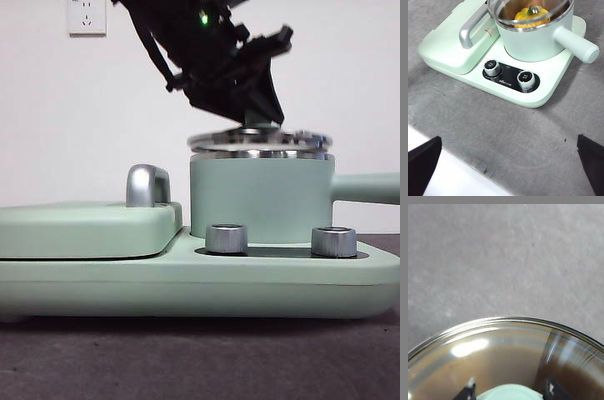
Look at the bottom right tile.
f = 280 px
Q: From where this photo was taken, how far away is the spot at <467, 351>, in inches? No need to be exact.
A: ~7 inches
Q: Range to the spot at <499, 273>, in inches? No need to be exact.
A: ~17 inches
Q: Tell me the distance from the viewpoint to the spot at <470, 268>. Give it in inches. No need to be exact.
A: ~17 inches
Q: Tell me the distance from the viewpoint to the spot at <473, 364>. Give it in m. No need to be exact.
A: ~0.17 meters
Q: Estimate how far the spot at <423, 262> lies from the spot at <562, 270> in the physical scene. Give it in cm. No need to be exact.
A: ~21 centimeters
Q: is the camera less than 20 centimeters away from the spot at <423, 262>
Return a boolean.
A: false
